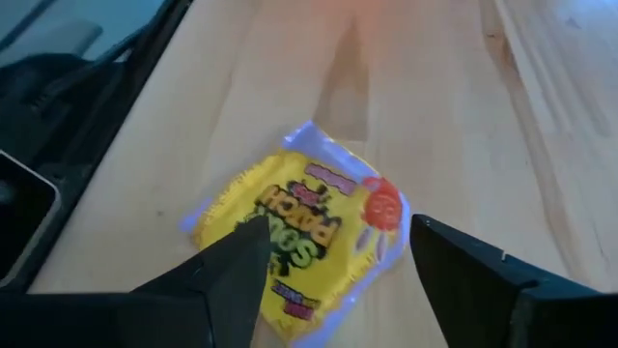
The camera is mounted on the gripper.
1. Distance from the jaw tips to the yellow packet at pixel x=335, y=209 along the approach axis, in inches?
0.6 inches
